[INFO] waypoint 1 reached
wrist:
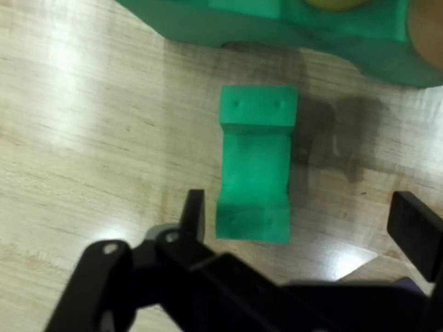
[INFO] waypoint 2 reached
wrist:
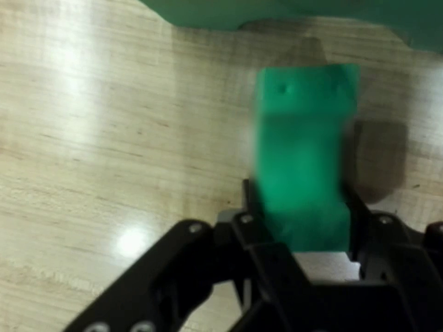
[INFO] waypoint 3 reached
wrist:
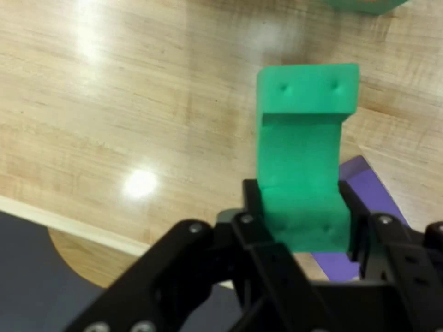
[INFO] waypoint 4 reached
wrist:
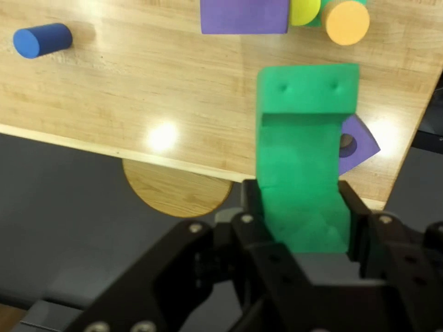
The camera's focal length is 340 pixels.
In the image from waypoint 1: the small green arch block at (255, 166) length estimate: 3 in
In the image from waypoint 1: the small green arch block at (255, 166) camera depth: 7 in
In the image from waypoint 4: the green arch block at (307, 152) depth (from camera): 6 in
